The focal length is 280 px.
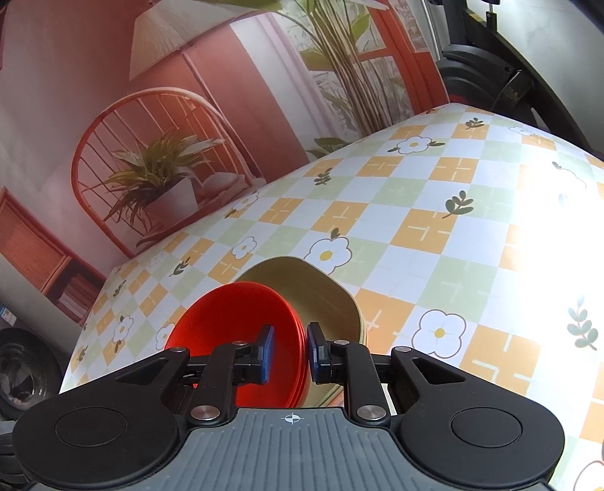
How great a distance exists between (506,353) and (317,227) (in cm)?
25.4

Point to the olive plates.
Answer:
(325, 295)

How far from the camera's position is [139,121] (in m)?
0.481

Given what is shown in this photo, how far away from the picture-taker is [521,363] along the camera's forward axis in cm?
13.3

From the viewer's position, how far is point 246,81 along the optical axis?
0.489 metres

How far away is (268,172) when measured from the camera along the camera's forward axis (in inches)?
25.08

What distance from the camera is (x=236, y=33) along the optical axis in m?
0.414

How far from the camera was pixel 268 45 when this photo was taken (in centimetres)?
44.5

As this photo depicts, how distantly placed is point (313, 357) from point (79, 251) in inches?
31.20

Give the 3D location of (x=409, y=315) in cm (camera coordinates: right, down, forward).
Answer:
(9.6, 4.2, 20.9)

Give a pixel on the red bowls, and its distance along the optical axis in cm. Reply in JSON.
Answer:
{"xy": [234, 317], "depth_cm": 18.9}

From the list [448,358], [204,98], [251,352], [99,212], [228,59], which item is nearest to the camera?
[251,352]

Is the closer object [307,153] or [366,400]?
[366,400]

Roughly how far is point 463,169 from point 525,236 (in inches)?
5.21

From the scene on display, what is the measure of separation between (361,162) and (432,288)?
25.9cm

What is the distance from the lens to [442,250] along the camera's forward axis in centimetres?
23.1

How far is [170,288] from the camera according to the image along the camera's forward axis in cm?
42.5

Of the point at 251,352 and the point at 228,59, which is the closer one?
the point at 251,352

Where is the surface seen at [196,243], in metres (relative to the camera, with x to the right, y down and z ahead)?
(-0.167, -0.036, 0.490)
